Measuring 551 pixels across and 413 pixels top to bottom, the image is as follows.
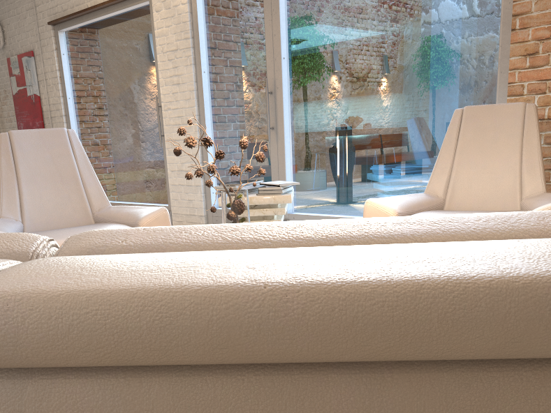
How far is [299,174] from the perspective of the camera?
5342mm

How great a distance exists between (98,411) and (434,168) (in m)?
3.34

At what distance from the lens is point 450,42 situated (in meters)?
4.32

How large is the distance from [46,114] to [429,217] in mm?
7911

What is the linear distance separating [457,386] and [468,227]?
0.29 meters

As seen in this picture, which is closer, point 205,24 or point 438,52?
point 438,52

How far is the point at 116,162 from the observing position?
727 cm

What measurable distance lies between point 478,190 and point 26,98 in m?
6.57

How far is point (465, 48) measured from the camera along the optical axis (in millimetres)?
4249

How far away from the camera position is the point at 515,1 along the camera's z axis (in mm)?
3910

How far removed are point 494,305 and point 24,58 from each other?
8.55 metres

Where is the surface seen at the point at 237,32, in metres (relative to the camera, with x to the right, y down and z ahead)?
(-0.34, -1.49, 5.67)

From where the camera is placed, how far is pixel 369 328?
60 centimetres

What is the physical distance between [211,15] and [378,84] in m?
1.94

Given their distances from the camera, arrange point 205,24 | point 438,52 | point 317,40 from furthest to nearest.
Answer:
point 205,24
point 317,40
point 438,52

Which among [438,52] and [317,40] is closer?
[438,52]

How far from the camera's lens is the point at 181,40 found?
6.05m

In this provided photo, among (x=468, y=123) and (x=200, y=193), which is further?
(x=200, y=193)

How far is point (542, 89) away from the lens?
3.83 metres

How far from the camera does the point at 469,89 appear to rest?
4.25 m

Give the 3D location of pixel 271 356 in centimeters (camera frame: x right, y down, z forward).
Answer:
(0, 16, 62)

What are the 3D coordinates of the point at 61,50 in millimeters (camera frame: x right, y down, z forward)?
(-2556, -1828, 7670)

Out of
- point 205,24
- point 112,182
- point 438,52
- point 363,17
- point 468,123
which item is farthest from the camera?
point 112,182
